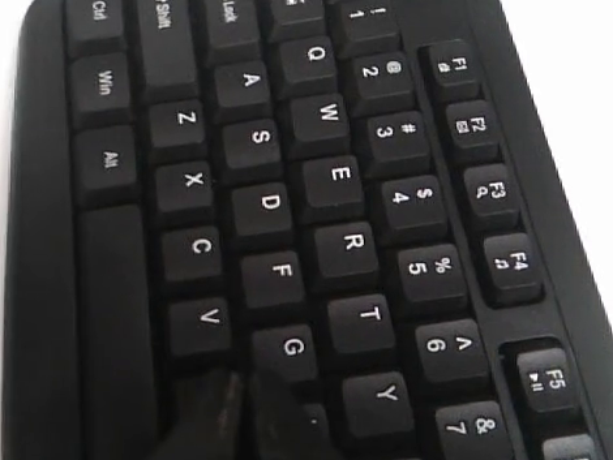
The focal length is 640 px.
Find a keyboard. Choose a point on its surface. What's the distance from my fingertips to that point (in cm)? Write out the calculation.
Where the fingertips would meet: pixel (244, 451), depth: about 12.0 cm
Keyboard: pixel (296, 180), depth: about 16.6 cm
Ahead = object depth - fingertip depth = 16.6 - 12.0 = 4.6 cm
Right of the fingertips: about 1.4 cm
Down from the fingertips: about -5.7 cm
Straight-line distance = sqrt(ahead^2 + right^2 + down^2) = sqrt(4.6^2 + 1.4^2 + (-5.7)^2) = 7.5 cm
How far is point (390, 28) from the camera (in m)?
0.180
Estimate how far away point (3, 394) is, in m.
0.163
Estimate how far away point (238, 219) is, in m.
0.162
